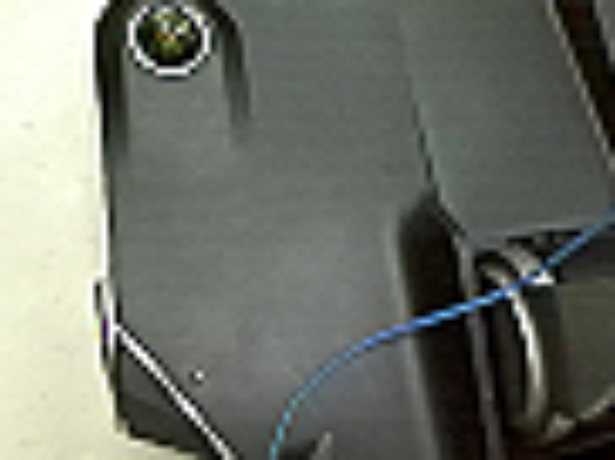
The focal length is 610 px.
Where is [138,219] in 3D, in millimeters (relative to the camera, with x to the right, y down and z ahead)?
(-111, -7, 437)

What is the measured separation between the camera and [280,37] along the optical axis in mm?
474

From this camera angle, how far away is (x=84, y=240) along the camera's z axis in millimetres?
719

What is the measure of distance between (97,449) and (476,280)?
1.650 ft

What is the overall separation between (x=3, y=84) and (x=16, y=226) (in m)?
0.157

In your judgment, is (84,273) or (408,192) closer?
(408,192)

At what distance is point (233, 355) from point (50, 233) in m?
0.383

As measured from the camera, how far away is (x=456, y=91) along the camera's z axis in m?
0.521

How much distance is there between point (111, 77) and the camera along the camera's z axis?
1.495 ft

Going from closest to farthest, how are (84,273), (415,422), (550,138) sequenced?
(415,422) < (550,138) < (84,273)

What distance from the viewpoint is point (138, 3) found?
1.513ft

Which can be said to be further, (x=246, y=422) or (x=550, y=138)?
(x=550, y=138)

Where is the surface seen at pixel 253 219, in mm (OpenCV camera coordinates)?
(-36, -7, 441)

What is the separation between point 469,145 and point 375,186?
11.1 centimetres

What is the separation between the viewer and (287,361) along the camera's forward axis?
1.352 ft

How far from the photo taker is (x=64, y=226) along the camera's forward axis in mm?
717

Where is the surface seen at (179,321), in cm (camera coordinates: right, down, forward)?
(-8.1, 5.9, 42.0)

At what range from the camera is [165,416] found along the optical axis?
40.9 cm

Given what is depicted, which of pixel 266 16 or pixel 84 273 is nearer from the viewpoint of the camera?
pixel 266 16

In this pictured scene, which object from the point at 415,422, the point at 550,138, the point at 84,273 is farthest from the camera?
the point at 84,273

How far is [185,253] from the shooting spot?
1.422 ft

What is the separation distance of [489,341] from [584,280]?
0.271 ft

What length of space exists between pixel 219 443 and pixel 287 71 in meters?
0.264
